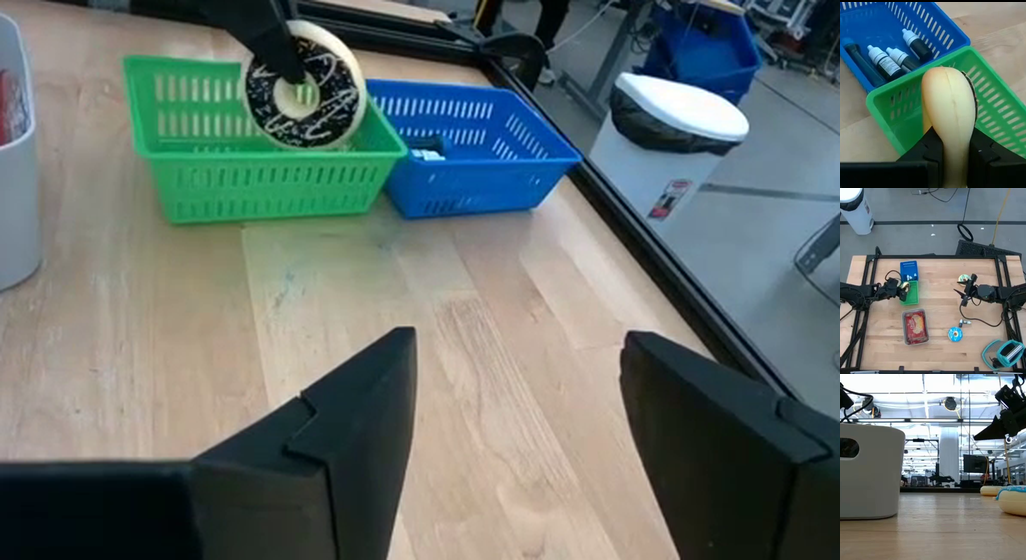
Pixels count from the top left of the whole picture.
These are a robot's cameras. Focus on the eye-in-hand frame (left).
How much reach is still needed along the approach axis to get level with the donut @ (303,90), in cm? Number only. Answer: 27.7
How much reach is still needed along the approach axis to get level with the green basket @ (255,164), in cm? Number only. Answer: 21.4
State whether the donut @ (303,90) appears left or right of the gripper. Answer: left
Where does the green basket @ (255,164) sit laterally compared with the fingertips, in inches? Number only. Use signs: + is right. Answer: -5.1
